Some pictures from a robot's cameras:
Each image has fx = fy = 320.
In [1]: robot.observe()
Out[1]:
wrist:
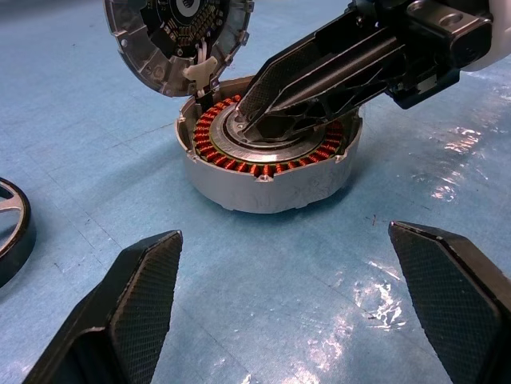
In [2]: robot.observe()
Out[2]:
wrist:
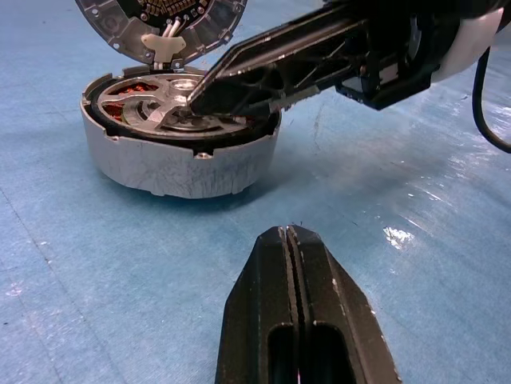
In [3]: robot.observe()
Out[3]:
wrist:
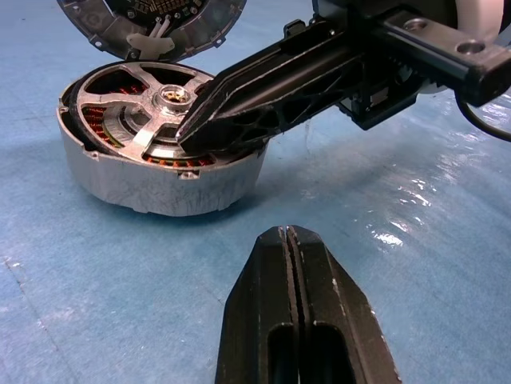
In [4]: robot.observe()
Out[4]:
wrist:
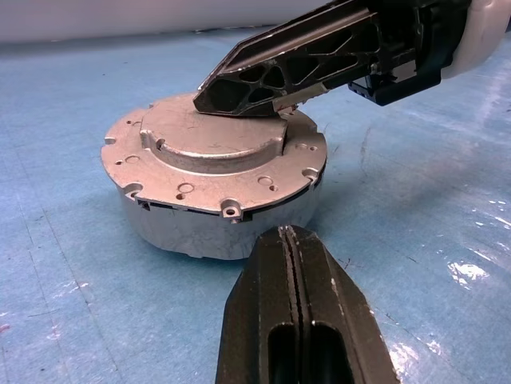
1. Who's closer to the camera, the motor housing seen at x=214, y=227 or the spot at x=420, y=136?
The motor housing seen at x=214, y=227.
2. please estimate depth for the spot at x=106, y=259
5.3 in.
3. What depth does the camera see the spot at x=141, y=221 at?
4.3 in.
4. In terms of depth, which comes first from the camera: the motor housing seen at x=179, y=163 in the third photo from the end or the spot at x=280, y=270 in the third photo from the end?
The spot at x=280, y=270 in the third photo from the end.
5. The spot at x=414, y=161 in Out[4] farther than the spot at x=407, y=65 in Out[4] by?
4.2 in.
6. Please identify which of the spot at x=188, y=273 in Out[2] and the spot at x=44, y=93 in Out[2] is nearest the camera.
The spot at x=188, y=273 in Out[2].
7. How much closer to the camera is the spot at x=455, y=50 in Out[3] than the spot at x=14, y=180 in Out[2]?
2.4 in.
